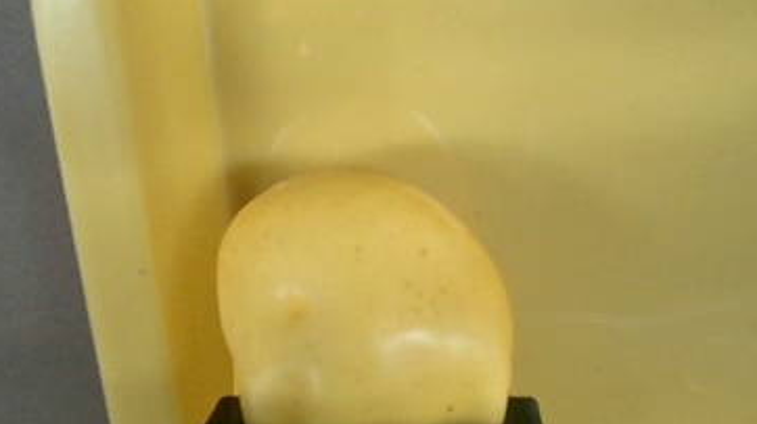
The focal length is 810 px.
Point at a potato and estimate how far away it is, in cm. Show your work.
Position in the image: (364, 308)
Opposite edges: (248, 420), (509, 372)
Apparent size = sqrt((509 - 248)^2 + (420 - 372)^2) = 265 px
Physical size ≈ 4.7 cm
Depth = focal length * physical size / apparent size = 810 * 4.7 / 265 = 14.4 cm
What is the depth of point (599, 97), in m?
0.181
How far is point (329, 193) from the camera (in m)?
0.148
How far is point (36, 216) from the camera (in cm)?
18.3
